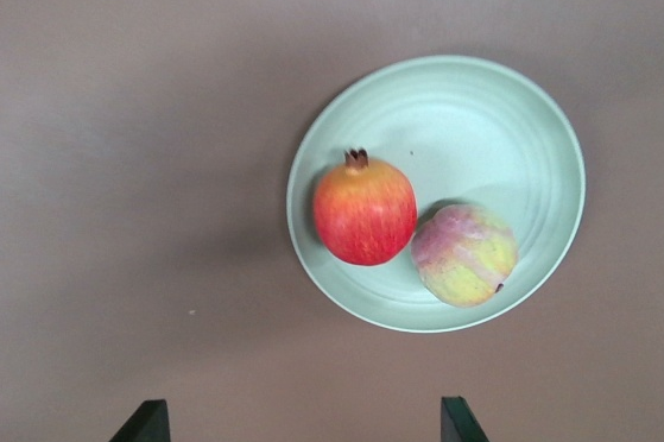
Question: If a camera held a short fixed distance away must tile images to capture a whole object, which of the blushed fruit located at column 466, row 247 or the mint green plate located at column 468, row 128 would need fewer tiles?
A) the mint green plate
B) the blushed fruit
Answer: B)

Question: Is it a mistake to think the blushed fruit located at column 466, row 247 is larger in real life than the mint green plate located at column 468, row 128?
A) no
B) yes
Answer: B)

